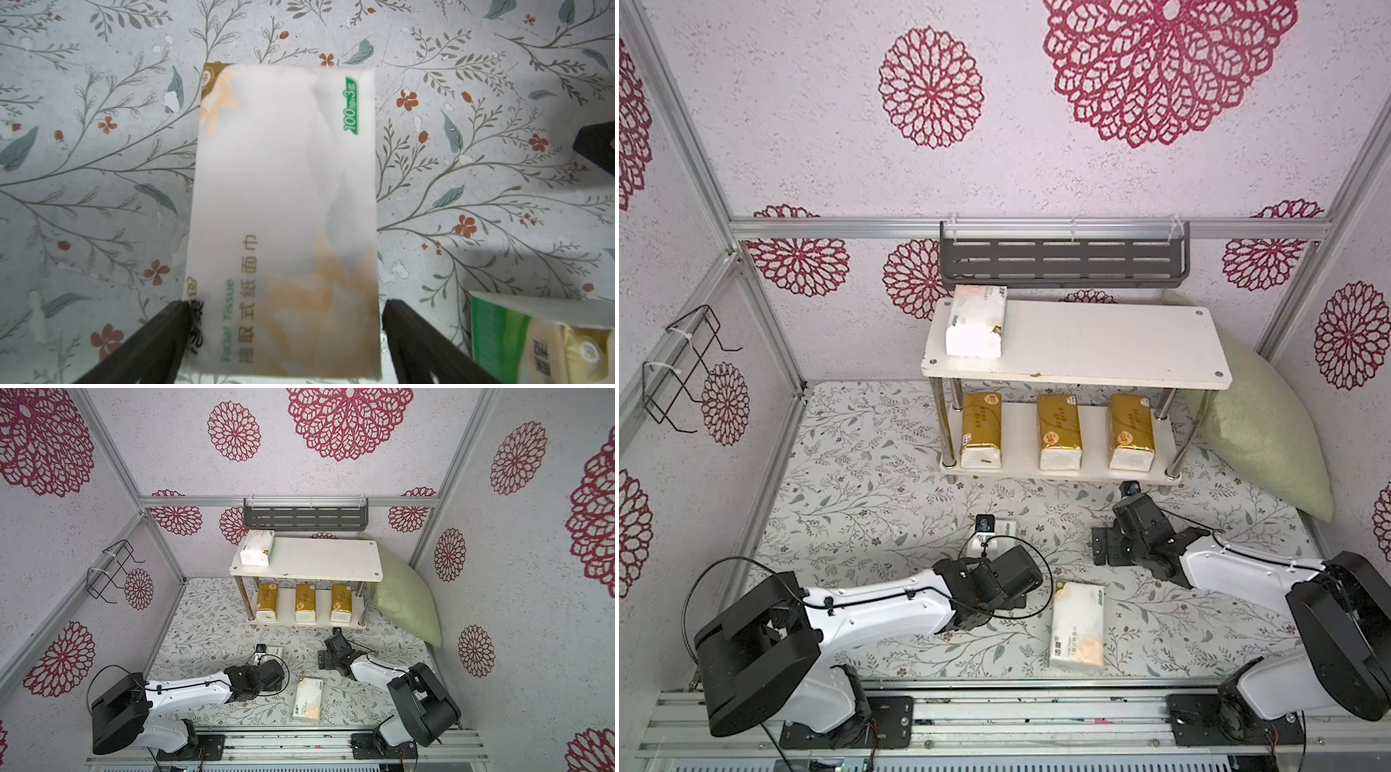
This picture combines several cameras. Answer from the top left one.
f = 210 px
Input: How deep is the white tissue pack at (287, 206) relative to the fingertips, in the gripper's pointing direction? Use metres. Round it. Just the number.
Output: 0.02
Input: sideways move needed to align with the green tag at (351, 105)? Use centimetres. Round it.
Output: right 3
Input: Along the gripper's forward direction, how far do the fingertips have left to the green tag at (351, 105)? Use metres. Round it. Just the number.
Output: 0.05
